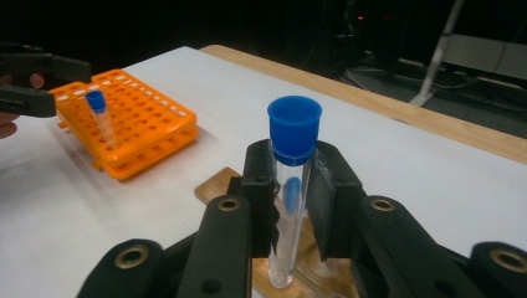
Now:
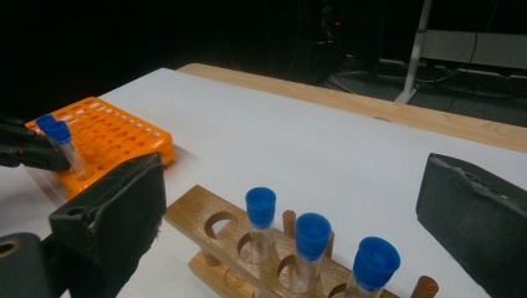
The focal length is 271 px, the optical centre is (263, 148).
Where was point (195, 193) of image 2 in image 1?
[225, 173]
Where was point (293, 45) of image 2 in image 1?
[314, 35]
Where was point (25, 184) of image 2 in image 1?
[51, 147]
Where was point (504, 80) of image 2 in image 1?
[523, 93]
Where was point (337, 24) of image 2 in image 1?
[360, 18]
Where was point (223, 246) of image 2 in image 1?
hidden
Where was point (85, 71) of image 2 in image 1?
[105, 41]
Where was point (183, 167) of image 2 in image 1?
[203, 147]
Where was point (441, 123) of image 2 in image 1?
[461, 132]
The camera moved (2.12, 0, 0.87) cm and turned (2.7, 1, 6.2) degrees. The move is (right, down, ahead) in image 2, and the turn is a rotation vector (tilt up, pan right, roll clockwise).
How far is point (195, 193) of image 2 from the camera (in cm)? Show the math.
Match in image 1: (225, 173)
Lens distortion: small
Without the rotation = (225, 173) rotated by (-2.7, -1, -6.2) degrees = (224, 190)
Parallax in x = 224 - 195 = 29 px
Pixels from centre = 224 - 263 = -39 px
Depth = (focal length * move right - pixels from centre * move ahead) / parallax = (271 * 2.12 - (-39) * 0.87) / 29 = (574.52 - (-33.93)) / 29 = 608.45 / 29 = 21.0 cm
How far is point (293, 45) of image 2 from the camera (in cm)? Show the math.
Match in image 1: (314, 35)
Lens distortion: small
Without the rotation = (314, 35) rotated by (-2.7, -1, -6.2) degrees = (297, 46)
Parallax in x = 297 - 293 = 4 px, too small to triangulate
Depth: about 157.0 cm
